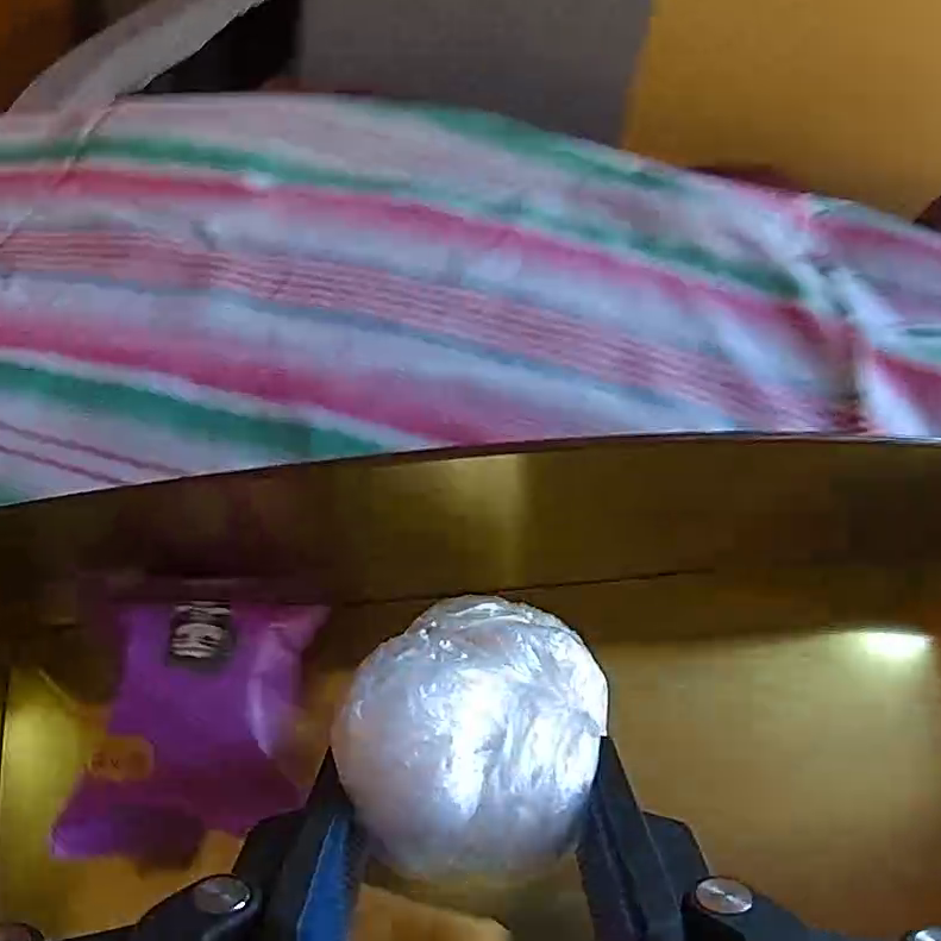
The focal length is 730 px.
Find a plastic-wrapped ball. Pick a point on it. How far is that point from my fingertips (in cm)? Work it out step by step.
Where the fingertips would meet: pixel (469, 753), depth ~ 13.1 cm
Plastic-wrapped ball: pixel (470, 727), depth ~ 10.4 cm
Forward = object depth - fingertip depth = 10.4 - 13.1 = -2.7 cm
Right of the fingertips ~ 0.0 cm
Down from the fingertips ~ -1.1 cm
Distance = sqrt(forward**2 + right**2 + down**2) = sqrt((-2.7)**2 + 0.0**2 + (-1.1)**2) = 2.9 cm
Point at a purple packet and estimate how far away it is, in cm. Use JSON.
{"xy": [186, 764], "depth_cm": 11.8}
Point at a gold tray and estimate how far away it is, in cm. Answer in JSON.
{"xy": [873, 667], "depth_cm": 17.2}
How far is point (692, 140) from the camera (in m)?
0.650
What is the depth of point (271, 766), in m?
0.123
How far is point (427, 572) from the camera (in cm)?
16.4
